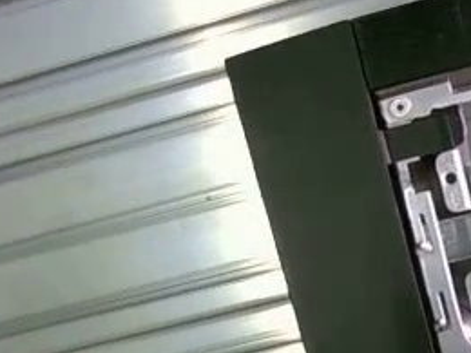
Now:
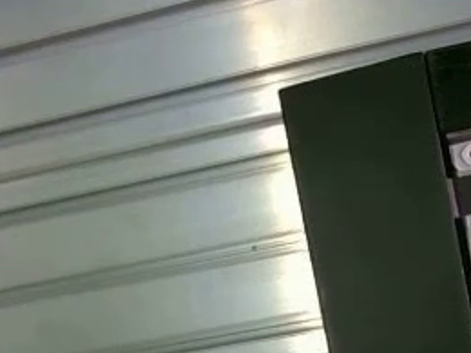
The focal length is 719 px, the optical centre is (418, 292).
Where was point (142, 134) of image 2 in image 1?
[89, 95]
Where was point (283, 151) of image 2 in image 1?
[230, 104]
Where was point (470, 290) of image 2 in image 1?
[405, 226]
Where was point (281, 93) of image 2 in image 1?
[227, 59]
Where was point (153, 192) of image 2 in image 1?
[105, 151]
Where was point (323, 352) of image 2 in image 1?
[282, 291]
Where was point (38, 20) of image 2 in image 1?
out of view
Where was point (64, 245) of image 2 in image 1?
[23, 207]
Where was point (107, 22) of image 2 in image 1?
out of view
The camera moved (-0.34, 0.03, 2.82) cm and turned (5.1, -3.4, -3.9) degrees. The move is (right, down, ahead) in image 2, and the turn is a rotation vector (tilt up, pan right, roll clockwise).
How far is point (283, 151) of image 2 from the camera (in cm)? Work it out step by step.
Same point in image 1: (230, 104)
Lens distortion: small
Without the rotation = (230, 104) rotated by (-5.1, 3.4, 3.9) degrees = (289, 162)
Disparity in y = 162 − 151 = 11 px
Pixels from centre = 162 − 292 = -130 px
Depth = (focal length × move down − pixels from centre × move ahead) / disparity = (719 × 0.03 − (-130) × 2.82) / 11 = (21.57 − (-366.6)) / 11 = 388.17 / 11 = 35.3 cm
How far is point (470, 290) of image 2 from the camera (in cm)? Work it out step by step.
Same point in image 1: (405, 226)
Lens distortion: small
Without the rotation = (405, 226) rotated by (-5.1, 3.4, 3.9) degrees = (450, 291)
Disparity in x = 450 − 470 = -20 px
Pixels from centre = 450 − 418 = 32 px
Depth = (focal length × move right − pixels from centre × move ahead) / disparity = (719 × (-0.34) − 32 × 2.82) / (-20) = (-244.46 − 90.24) / (-20) = -334.7 / (-20) = 16.7 cm
